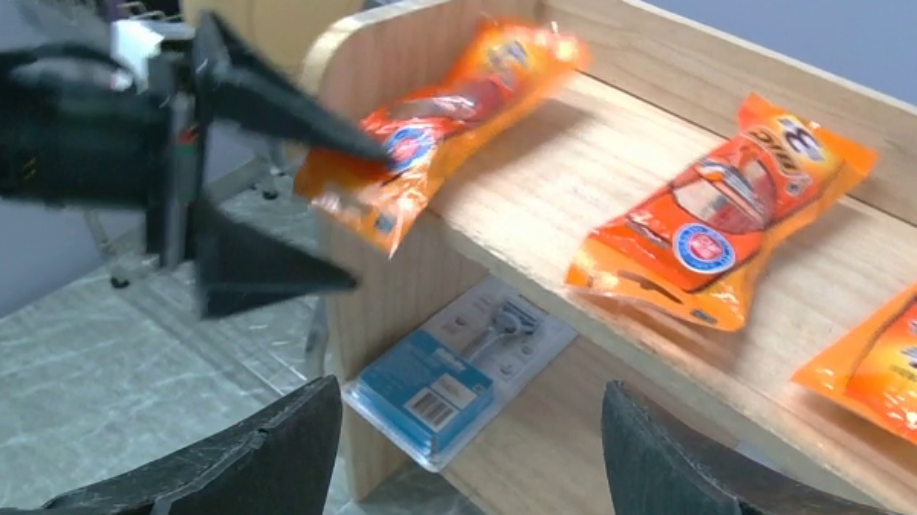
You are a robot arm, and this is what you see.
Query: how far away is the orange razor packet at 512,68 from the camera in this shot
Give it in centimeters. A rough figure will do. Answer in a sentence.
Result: The distance between the lens and the orange razor packet at 512,68 is 33 cm.
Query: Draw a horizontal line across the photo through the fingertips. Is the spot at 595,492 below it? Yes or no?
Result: Yes.
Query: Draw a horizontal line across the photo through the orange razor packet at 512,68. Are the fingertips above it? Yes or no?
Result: No.
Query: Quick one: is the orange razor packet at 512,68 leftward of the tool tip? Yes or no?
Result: no
